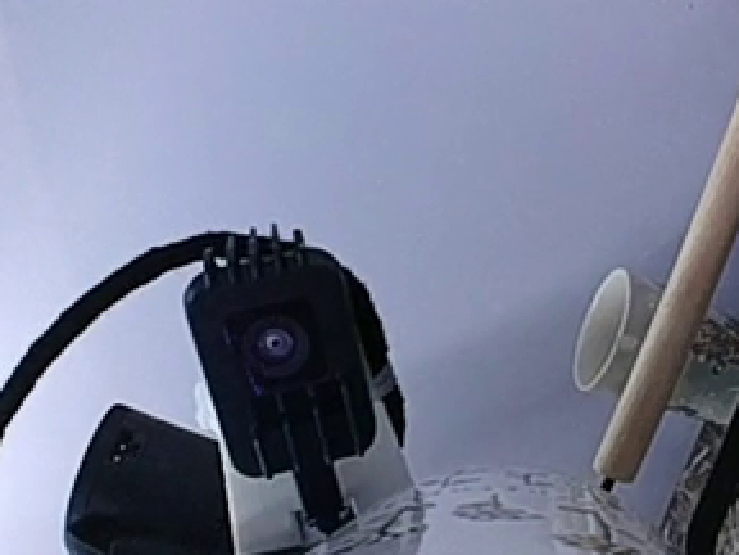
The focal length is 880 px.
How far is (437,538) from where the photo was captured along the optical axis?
0.289 ft

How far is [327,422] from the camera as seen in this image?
0.654ft

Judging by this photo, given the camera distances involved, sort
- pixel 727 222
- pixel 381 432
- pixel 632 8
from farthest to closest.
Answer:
pixel 632 8 > pixel 727 222 > pixel 381 432

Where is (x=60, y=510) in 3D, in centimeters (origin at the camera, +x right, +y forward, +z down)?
(-28.8, 76.1, 21.1)

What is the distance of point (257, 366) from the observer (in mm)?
191

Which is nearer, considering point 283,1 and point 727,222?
point 727,222

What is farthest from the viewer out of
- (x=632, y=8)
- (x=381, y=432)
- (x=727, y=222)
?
(x=632, y=8)

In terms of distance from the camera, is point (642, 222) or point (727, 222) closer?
point (727, 222)

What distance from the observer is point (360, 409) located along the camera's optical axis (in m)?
0.195

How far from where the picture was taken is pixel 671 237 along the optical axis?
0.730 meters

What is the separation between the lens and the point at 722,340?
57.6 centimetres

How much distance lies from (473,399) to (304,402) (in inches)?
22.36

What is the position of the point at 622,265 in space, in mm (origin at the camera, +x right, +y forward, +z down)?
(217, 733, -10)

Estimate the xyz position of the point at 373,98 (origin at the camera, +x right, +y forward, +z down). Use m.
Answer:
(0.002, 0.720, -0.147)

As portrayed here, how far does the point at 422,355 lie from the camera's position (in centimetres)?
74.5

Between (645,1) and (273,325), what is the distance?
2.059 ft

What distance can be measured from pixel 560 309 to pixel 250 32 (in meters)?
0.353

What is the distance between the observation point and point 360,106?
2.364 feet

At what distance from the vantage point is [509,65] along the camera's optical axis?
715mm

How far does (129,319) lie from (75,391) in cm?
8.4

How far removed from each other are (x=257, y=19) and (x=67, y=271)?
0.883 ft

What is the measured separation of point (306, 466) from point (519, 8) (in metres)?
0.592

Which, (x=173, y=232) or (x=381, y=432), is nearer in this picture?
(x=381, y=432)
